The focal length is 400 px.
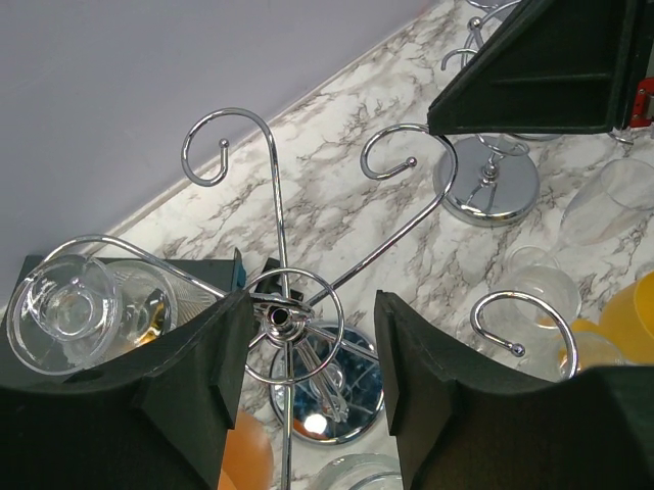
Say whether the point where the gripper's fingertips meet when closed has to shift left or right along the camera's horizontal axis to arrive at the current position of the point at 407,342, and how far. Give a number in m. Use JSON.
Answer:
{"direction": "right", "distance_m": 0.025}

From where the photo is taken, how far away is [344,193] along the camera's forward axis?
23.32 inches

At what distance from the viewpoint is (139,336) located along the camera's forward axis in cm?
21.1

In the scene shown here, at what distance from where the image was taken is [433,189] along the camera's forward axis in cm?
58.7

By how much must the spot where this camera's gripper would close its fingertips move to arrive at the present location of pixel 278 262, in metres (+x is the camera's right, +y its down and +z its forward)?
(-0.062, -0.002, 0.383)

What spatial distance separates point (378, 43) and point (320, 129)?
21.3cm

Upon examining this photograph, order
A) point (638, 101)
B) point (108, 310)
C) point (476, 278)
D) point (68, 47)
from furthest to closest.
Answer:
1. point (476, 278)
2. point (68, 47)
3. point (108, 310)
4. point (638, 101)

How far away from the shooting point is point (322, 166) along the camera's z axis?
24.12 inches

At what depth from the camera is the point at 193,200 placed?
60.2 cm

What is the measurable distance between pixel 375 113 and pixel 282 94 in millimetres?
154

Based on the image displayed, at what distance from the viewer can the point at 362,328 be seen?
51.2 cm

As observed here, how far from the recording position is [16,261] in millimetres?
525

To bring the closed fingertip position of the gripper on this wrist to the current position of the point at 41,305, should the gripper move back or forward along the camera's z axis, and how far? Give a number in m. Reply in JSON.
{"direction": "forward", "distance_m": 0.037}

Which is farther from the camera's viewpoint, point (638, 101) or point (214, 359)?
point (638, 101)

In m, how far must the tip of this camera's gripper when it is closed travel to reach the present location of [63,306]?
0.126

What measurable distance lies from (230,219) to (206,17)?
0.259 metres

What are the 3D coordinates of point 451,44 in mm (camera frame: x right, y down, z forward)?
(213, -363, 700)

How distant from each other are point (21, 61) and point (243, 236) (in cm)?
30.4

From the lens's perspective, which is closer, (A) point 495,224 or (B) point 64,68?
(B) point 64,68

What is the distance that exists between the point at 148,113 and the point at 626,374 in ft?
1.870

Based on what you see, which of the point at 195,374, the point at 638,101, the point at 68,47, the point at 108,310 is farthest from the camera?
the point at 68,47

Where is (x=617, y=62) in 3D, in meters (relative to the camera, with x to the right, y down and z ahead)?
(0.114, -0.074, 0.157)

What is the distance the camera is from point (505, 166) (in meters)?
0.572

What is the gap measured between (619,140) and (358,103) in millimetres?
392

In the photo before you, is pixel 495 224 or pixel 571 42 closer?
pixel 571 42

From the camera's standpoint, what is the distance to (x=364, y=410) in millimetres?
460

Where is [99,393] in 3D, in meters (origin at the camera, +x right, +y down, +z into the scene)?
(-0.031, 0.019, 0.053)
